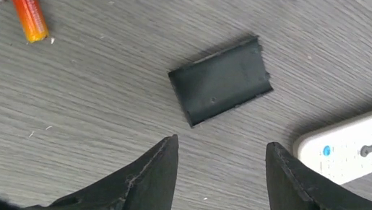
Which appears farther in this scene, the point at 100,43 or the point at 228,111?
the point at 228,111

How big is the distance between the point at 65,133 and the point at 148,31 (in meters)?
0.077

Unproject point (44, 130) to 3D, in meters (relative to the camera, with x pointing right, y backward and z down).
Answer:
(-0.080, -0.189, 0.015)

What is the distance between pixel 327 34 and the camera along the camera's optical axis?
0.685 feet

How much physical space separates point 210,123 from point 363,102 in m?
0.129

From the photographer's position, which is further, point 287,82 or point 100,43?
point 287,82

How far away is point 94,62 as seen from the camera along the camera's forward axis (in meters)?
0.183

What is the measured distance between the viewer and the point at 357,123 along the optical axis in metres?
0.215

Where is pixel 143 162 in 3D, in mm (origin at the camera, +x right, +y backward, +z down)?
(-15, -113, 20)

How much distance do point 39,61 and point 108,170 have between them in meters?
0.077

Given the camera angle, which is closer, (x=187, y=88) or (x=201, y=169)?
(x=187, y=88)

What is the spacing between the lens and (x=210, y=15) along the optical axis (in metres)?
0.188

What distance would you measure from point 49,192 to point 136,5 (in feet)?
0.410

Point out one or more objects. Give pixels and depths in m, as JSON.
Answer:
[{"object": "white remote", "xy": [369, 139], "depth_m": 0.220}, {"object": "small black cover", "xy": [220, 79], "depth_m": 0.201}]

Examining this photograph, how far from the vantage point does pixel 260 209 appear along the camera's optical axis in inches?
9.68

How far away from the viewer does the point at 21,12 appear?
160 mm

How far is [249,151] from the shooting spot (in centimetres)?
22.6

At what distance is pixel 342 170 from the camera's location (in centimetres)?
22.2
